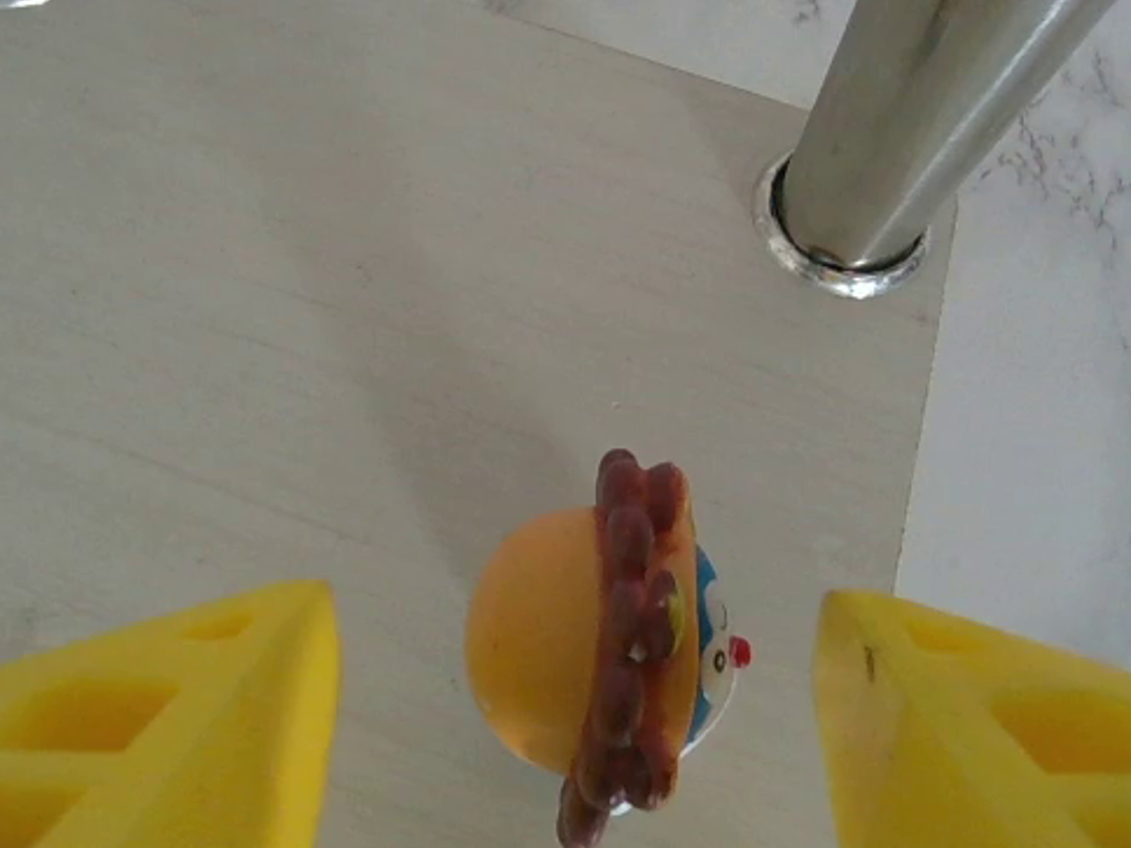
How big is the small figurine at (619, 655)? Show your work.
Physical span: about 2.6 cm
Opposite edges: (537, 519), (680, 755)
Span in pixels = sqrt((680 - 537)^2 + (755 - 519)^2) = 276 px
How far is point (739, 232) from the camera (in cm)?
15.5
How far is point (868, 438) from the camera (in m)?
0.141
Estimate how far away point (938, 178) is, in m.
0.133
